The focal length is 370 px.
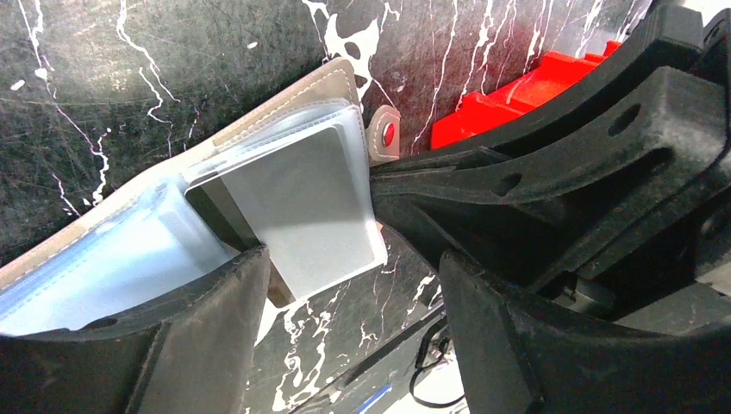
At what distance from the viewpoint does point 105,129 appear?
100 millimetres

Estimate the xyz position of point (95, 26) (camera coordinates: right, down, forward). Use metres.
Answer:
(-0.063, -0.044, 0.088)

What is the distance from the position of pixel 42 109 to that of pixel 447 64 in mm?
166

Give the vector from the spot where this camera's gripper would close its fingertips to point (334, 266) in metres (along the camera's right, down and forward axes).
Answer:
(-0.009, 0.008, 0.024)

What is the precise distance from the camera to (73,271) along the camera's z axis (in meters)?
0.100

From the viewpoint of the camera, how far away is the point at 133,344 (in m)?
0.062

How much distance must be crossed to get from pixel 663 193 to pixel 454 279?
0.067 m

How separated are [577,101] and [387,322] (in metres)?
0.238

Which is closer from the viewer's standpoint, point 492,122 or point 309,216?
point 309,216

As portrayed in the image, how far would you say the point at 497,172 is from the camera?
0.111 metres

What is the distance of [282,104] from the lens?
127 mm

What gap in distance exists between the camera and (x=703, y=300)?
75 mm

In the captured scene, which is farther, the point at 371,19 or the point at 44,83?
the point at 371,19

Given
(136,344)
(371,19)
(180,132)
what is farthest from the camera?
(371,19)

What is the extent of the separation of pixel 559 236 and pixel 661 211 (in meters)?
0.030

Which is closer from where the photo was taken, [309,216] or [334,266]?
[309,216]

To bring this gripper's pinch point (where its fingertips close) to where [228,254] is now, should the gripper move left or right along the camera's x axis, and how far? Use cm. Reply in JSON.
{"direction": "left", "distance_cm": 4.7}

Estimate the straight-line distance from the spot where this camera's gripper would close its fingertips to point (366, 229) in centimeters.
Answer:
2.0

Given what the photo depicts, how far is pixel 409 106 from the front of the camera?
0.609ft

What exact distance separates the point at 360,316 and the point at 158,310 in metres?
0.195

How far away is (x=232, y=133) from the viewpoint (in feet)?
0.396

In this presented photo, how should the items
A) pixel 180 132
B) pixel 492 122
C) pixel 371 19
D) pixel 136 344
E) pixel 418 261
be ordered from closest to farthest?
1. pixel 136 344
2. pixel 180 132
3. pixel 371 19
4. pixel 492 122
5. pixel 418 261

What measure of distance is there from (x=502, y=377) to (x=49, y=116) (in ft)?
0.413

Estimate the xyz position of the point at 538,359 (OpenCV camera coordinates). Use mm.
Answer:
(34, 28, 70)

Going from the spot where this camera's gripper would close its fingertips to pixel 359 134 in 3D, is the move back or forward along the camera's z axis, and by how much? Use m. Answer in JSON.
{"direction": "back", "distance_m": 0.019}

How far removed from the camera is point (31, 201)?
96mm

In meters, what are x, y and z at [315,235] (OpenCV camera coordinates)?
(-0.018, 0.010, 0.156)
